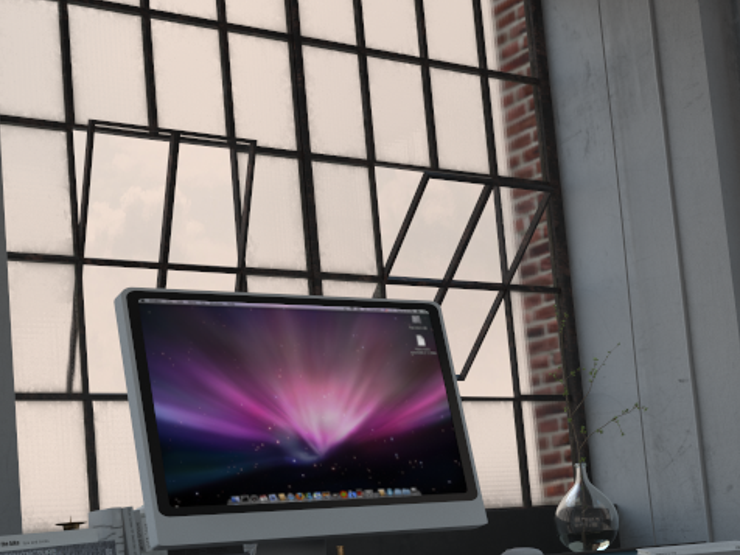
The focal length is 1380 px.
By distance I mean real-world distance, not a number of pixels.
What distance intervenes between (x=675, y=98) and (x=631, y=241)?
0.57 meters

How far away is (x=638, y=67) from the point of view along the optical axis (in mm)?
5522

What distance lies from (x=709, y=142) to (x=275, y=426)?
3131 millimetres

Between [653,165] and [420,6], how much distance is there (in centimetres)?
112

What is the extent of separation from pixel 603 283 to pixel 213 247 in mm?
1693

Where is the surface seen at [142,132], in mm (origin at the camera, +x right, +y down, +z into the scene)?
(-750, -472, 4587)

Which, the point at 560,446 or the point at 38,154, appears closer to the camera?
the point at 38,154

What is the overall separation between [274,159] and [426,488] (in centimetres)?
259

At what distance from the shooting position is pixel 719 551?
2.61 metres

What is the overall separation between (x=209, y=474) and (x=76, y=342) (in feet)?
7.04

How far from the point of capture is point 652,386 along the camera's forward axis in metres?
5.35

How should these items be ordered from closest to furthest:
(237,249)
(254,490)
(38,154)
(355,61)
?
(254,490) → (38,154) → (237,249) → (355,61)

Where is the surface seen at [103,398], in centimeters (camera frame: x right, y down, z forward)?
(-86, 39, 443)

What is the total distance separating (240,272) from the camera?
4.85 m

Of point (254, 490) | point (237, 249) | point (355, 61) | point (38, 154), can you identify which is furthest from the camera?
point (355, 61)

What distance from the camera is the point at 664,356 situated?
5.31 metres

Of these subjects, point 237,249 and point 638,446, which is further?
point 638,446

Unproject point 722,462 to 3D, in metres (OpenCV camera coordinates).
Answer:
(1.29, 0.68, 5.04)

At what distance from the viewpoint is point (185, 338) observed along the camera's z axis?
2.50m

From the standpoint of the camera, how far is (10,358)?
156 inches

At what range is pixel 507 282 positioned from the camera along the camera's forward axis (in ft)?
18.2

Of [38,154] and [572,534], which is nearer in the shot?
[38,154]

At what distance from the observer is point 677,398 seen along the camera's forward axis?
206 inches
